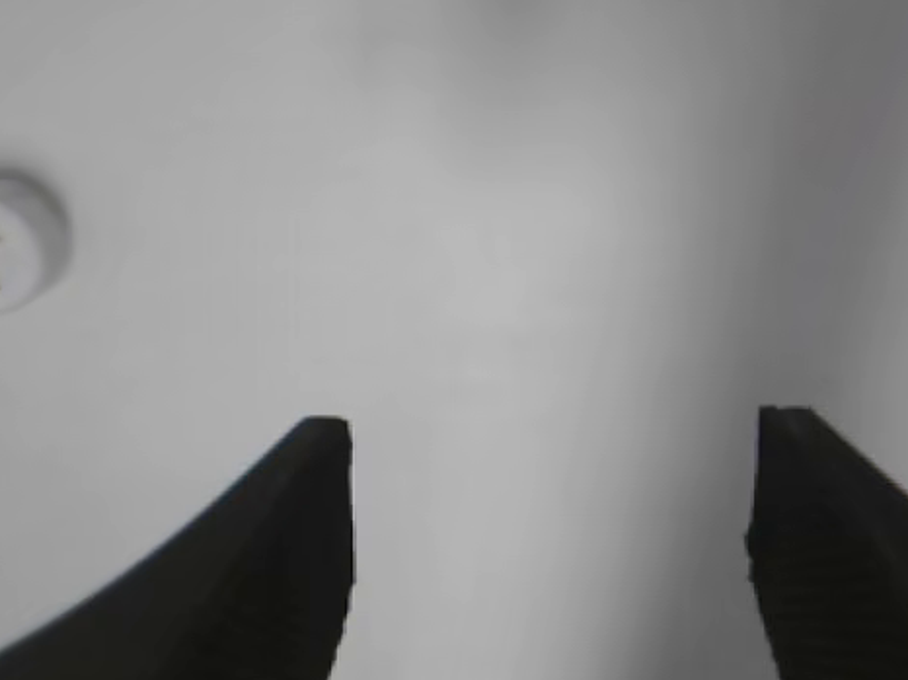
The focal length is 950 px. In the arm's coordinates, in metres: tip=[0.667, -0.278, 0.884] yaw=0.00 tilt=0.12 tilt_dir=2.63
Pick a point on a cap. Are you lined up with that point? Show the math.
Cap: at (6, 246)
Spot straight below the gripper: (591, 230)
Gap right in the picture ≈ -0.134 m
Gap up in the picture ≈ -0.006 m
Picture right, in the arm's axes = (cos(yaw), sin(yaw)) = (cos(0.00), sin(0.00)) = (1.000, 0.000)
Picture up, in the arm's axes = (-sin(yaw), cos(yaw)) = (0.000, 1.000)
Move = gap right × picture right + gap up × picture up = -0.134 × (1.000, 0.000) + (-0.006) × (0.000, 1.000) = (-0.134, -0.006) m
Goal = tip + move = (0.667, -0.278) + (-0.134, -0.006) = (0.533, -0.284) m
Length of the move = √((-0.134)² + (-0.006)²) = 0.134 m
Lined up (within 0.02 m)? 0.134 ≥ 0.02, so no
